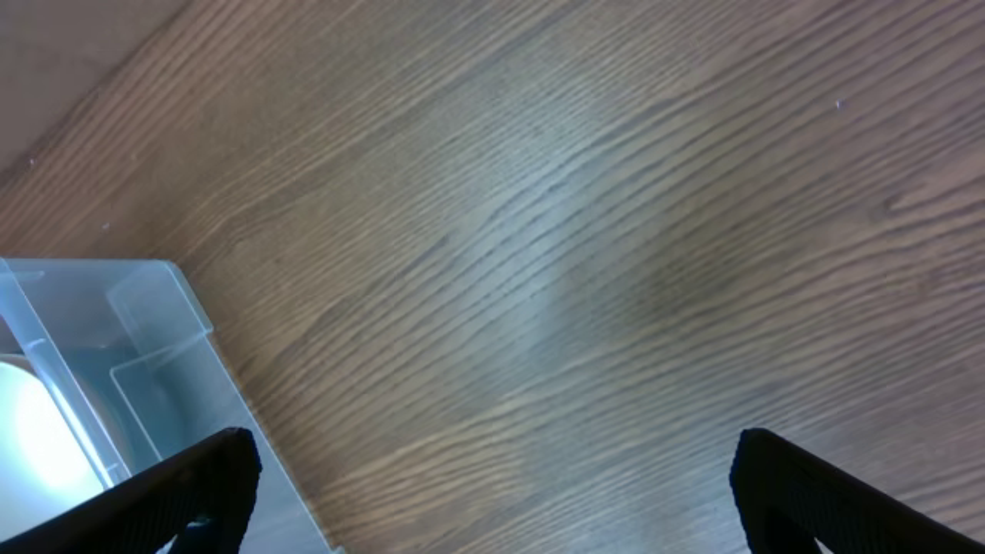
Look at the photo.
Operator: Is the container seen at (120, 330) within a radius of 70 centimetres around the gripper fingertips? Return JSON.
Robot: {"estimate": true}
